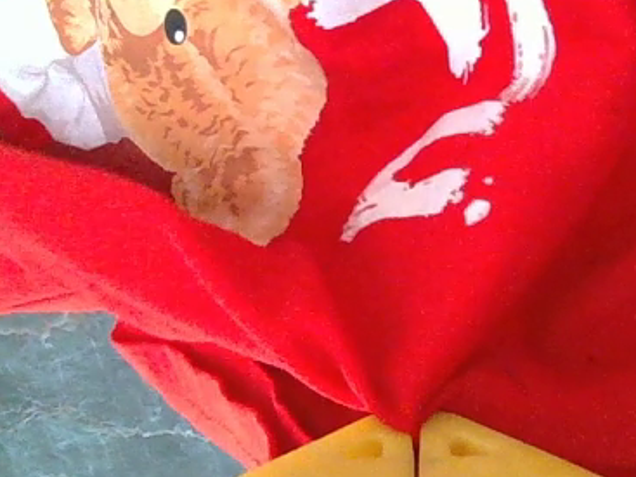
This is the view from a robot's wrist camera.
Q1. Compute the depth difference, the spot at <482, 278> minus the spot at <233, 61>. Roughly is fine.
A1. Roughly -2 inches

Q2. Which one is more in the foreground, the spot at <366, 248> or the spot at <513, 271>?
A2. The spot at <513, 271>

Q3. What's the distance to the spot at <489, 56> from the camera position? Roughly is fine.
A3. Roughly 6 inches

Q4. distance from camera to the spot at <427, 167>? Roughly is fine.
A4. Roughly 6 inches

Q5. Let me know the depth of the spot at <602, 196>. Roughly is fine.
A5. Roughly 6 inches

